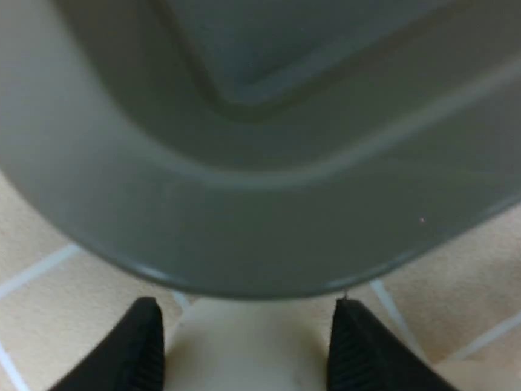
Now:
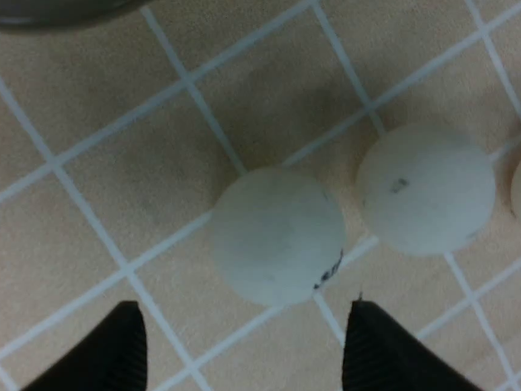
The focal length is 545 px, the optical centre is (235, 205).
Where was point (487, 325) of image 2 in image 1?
out of view
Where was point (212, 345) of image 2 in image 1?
out of view
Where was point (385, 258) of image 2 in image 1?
out of view
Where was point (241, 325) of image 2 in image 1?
out of view
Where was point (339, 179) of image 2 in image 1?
out of view
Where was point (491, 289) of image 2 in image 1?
out of view
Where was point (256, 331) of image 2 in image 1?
out of view
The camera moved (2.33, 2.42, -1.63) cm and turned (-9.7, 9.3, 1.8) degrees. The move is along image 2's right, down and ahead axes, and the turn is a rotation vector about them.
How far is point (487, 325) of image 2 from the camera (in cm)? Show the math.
Same point in image 1: out of view, so can't triangulate
Depth: about 20.1 cm
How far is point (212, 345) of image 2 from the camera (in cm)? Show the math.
Same point in image 1: out of view, so can't triangulate
Depth: about 18.0 cm
